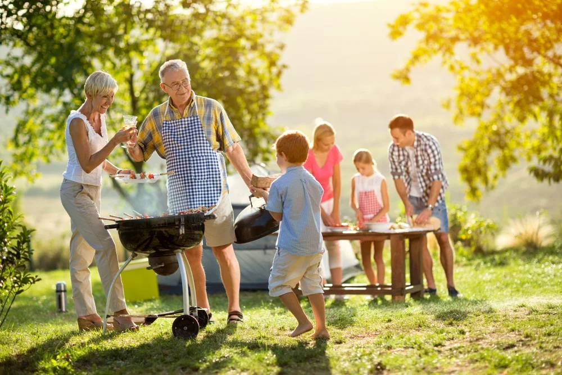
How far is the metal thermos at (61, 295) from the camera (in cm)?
780.9
